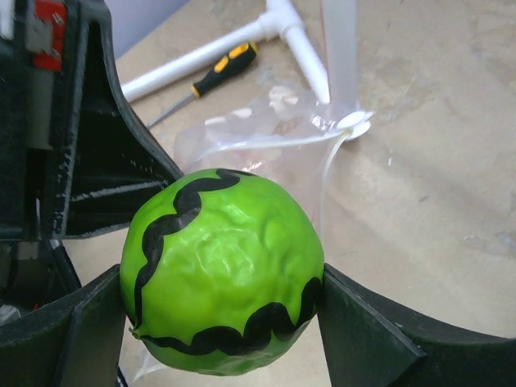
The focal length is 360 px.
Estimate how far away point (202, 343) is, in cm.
11.1
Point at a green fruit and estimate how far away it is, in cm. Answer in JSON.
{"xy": [222, 267], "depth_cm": 10.9}
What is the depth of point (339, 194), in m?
0.39
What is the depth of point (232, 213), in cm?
11.8
